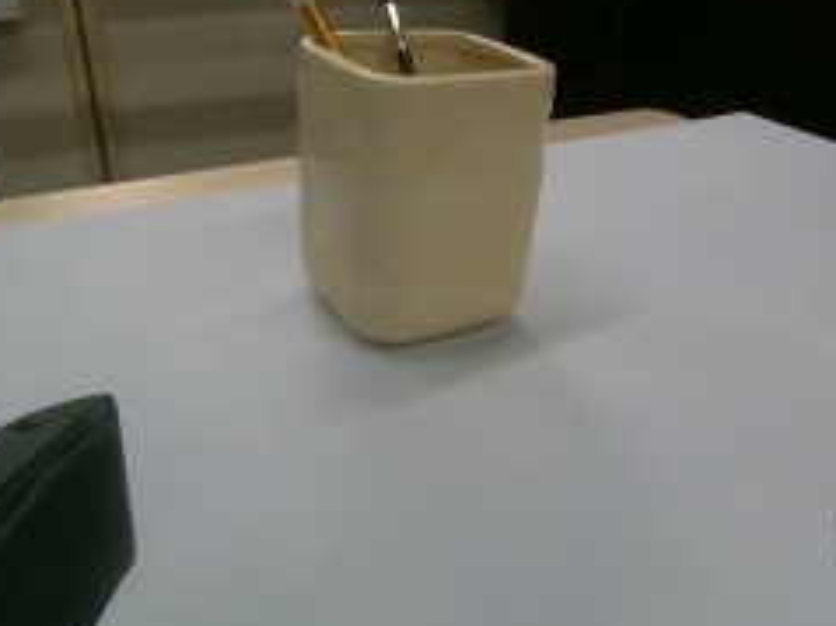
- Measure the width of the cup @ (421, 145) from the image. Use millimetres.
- About 96 mm.
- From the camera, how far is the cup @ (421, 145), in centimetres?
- It's about 26.5 cm away.
